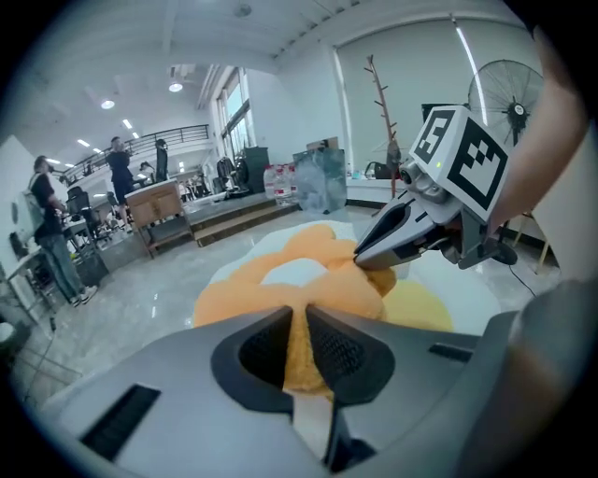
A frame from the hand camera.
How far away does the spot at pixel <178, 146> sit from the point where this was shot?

Approximately 4.9 m.

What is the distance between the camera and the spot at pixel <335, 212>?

Approximately 1.9 m.

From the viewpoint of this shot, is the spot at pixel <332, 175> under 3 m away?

Yes.

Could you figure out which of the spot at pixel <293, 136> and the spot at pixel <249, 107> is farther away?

The spot at pixel <249, 107>.

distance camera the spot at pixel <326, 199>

Approximately 1.7 m.

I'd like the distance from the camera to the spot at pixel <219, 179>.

Approximately 6.3 m.

